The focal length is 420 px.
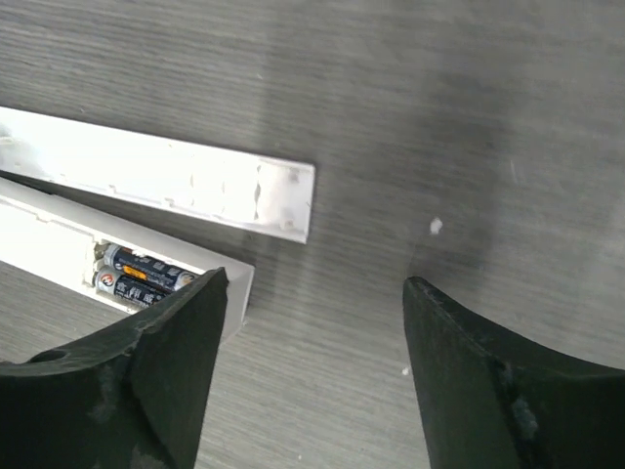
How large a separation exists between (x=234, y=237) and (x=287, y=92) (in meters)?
0.061

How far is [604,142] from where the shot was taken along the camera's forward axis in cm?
11.7

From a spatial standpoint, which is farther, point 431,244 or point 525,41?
point 431,244

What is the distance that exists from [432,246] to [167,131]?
4.23 inches

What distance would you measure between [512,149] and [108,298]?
0.516 ft

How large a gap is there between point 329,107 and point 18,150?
144mm

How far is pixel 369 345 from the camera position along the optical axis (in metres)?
0.167

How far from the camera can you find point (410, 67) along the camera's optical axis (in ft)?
0.417

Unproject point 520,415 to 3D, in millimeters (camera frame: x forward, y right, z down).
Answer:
(61, 31, 27)

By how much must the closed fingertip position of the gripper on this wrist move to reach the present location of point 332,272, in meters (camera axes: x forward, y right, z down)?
(0.011, 0.007, -0.003)

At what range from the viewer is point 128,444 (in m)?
0.075

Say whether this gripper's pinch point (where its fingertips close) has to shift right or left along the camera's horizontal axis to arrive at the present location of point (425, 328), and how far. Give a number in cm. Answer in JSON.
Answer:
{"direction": "right", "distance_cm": 3.1}

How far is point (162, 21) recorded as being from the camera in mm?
147

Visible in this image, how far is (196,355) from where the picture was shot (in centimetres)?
11.6

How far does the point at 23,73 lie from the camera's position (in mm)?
174

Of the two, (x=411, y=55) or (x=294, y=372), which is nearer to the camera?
(x=411, y=55)

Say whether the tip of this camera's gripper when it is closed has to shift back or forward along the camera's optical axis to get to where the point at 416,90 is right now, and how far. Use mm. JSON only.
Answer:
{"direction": "back", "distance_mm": 21}

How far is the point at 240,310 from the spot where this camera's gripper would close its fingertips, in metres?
0.040

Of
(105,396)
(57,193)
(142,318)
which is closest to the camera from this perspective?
(105,396)

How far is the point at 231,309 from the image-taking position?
168 millimetres

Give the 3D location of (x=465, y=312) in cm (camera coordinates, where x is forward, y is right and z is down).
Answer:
(10.5, 3.8, 2.0)

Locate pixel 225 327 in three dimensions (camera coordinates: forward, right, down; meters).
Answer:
(0.169, -0.035, 0.037)

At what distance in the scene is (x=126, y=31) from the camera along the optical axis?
6.03 inches

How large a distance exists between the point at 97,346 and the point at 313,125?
0.310ft

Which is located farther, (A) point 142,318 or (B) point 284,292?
(B) point 284,292

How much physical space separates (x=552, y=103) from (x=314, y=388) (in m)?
0.141

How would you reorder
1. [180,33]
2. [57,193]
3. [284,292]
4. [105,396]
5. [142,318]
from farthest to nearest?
[57,193]
[284,292]
[180,33]
[142,318]
[105,396]
